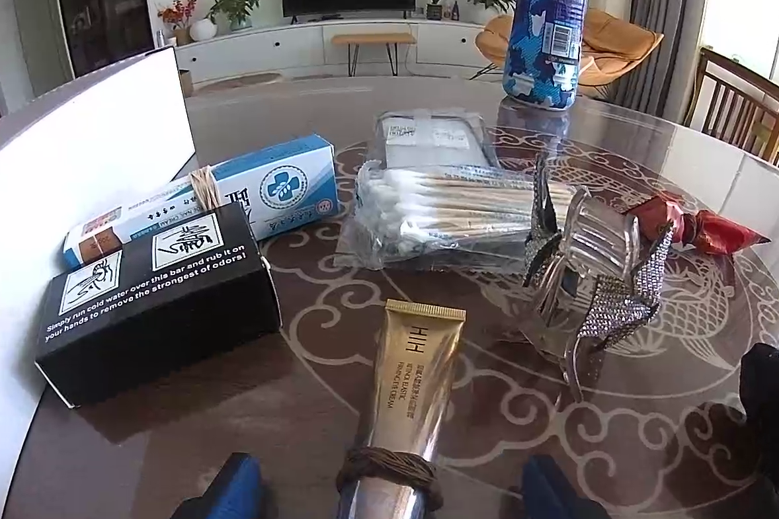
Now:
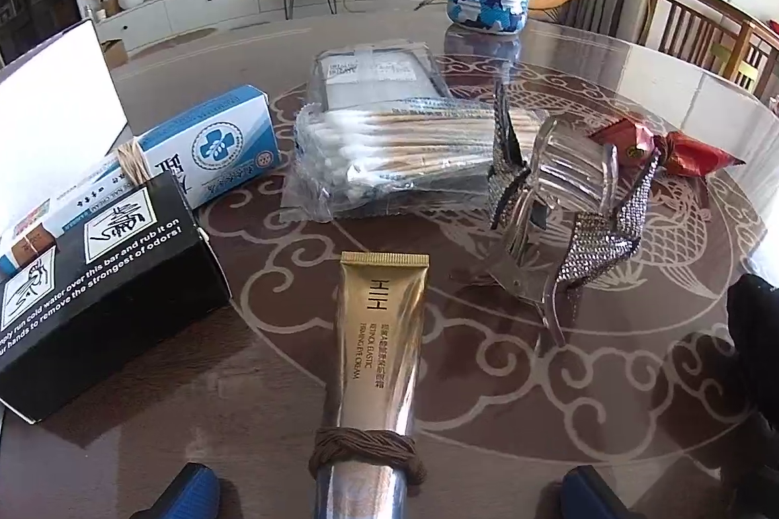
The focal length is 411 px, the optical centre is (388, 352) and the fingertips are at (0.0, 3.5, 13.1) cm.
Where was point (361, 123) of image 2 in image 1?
[416, 183]
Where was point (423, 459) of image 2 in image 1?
[442, 488]
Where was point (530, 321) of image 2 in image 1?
[554, 378]
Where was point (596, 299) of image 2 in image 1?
[617, 364]
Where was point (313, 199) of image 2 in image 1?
[367, 248]
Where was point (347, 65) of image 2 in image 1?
[406, 128]
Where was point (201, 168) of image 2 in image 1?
[266, 206]
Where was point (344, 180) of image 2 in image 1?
[396, 234]
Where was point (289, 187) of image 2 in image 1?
[344, 235]
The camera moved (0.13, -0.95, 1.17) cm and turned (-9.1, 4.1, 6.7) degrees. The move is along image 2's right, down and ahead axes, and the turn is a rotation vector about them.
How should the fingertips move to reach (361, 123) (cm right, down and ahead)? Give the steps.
In image 1: (416, 183)
Lens distortion: too large to triangulate
Depth by eye ≈ 15.0 cm
Right of the camera ≈ -1.1 cm
Down from the camera ≈ -9.4 cm
From the fingertips = (right, down, depth) − fingertips = (-1.1, -9.4, 15.0) − (0.0, 3.5, 13.1) = (-1.1, -12.9, 1.9) cm
Between the fingers? no
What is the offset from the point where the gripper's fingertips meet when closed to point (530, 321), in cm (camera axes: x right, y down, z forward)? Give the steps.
In image 1: (554, 378)
Lens distortion: too large to triangulate
Depth by eye ≈ 14.4 cm
Right of the camera ≈ 5.2 cm
Down from the camera ≈ -1.1 cm
From the fingertips = (right, down, depth) − fingertips = (5.2, -1.1, 14.4) − (0.0, 3.5, 13.1) = (5.2, -4.6, 1.3) cm
Between the fingers? no
